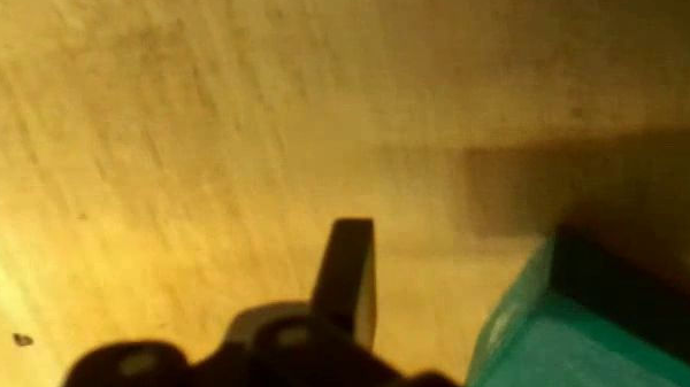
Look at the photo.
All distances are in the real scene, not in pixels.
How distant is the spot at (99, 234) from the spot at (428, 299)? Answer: 84 mm
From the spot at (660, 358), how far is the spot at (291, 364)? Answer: 88 mm
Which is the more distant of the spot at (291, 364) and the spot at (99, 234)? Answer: the spot at (99, 234)
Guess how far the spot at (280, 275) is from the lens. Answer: 211 mm
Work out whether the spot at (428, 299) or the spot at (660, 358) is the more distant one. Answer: the spot at (428, 299)
